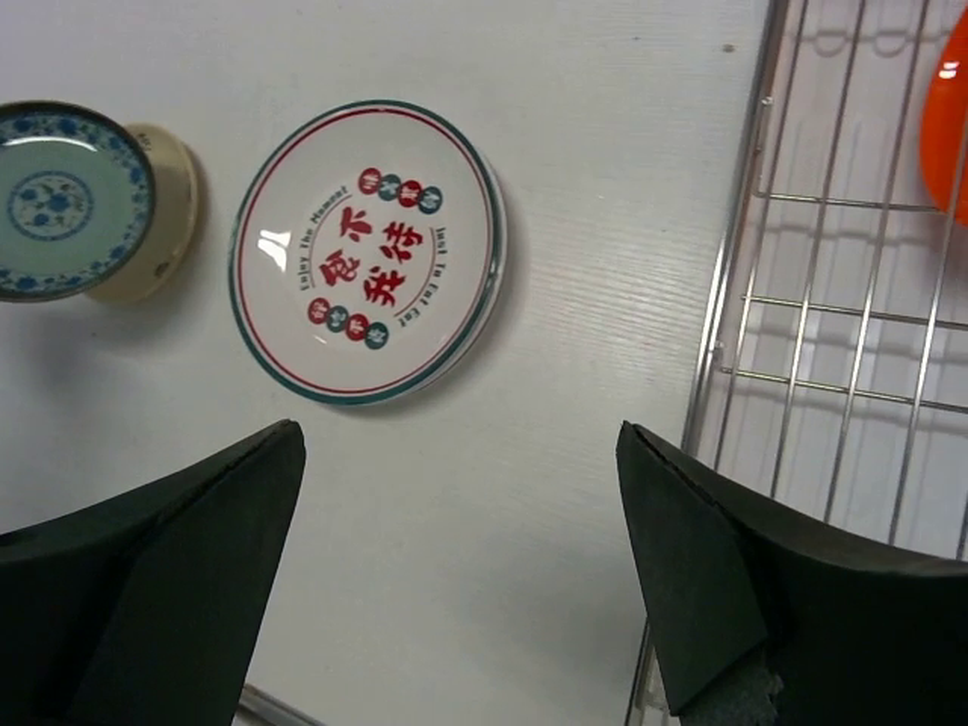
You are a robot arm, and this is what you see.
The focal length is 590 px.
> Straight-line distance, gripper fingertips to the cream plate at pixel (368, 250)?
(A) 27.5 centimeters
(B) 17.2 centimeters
(A) 27.5 centimeters
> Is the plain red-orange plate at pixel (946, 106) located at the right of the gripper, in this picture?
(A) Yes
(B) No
(A) Yes
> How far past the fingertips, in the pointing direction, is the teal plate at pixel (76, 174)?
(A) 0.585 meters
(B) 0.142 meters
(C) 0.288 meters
(C) 0.288 meters
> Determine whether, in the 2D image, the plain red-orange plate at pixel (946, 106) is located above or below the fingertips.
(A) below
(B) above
(B) above
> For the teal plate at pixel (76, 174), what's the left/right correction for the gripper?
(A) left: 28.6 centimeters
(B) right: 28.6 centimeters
(A) left: 28.6 centimeters
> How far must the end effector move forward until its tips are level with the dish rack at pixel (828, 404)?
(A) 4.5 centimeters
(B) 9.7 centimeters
(B) 9.7 centimeters
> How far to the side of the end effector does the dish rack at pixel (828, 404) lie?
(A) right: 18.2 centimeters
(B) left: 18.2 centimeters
(A) right: 18.2 centimeters
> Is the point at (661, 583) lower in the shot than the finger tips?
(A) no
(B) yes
(B) yes
